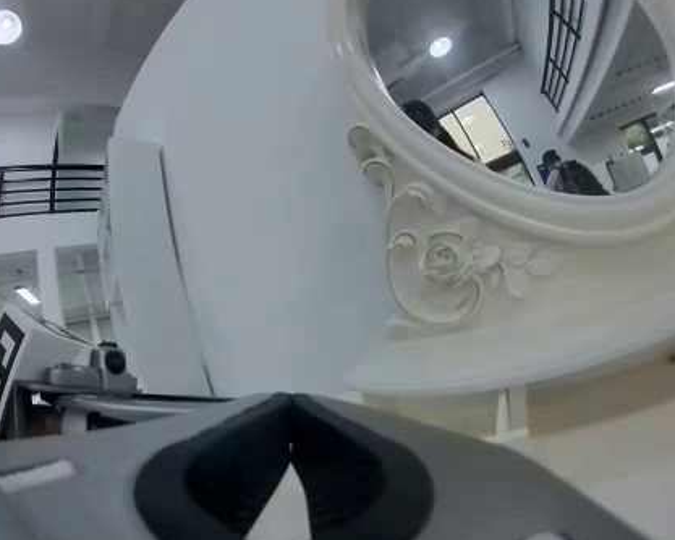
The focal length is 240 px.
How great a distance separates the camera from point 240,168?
589 millimetres

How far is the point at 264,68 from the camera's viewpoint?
0.500 metres

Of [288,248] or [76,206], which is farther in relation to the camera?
[76,206]

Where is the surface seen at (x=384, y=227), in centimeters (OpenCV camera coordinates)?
(7.6, -6.8, 39.2)

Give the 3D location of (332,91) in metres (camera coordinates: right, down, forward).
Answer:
(0.001, -0.340, 0.410)

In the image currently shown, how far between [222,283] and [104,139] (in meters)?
4.314

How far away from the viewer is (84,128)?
92.49 inches

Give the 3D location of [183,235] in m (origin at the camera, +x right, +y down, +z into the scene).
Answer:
(-0.592, -0.141, 0.827)

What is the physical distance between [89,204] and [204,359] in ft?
10.215

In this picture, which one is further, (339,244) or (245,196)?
(245,196)

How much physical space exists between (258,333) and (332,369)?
0.794 ft

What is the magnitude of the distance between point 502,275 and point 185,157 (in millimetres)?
1024

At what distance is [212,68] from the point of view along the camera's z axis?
2.076ft

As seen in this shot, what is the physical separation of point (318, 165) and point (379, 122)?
16.5 cm

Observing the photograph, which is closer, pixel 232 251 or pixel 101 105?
pixel 232 251

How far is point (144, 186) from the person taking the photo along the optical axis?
83.1cm

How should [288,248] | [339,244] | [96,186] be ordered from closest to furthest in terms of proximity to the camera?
[339,244]
[288,248]
[96,186]

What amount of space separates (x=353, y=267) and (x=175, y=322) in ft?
2.520

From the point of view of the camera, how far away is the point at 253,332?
0.621 metres

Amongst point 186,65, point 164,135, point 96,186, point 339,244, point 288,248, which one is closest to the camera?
point 339,244

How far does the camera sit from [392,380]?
0.231 m

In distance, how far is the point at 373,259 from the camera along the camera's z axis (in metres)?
0.410

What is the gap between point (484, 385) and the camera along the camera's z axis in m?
0.174
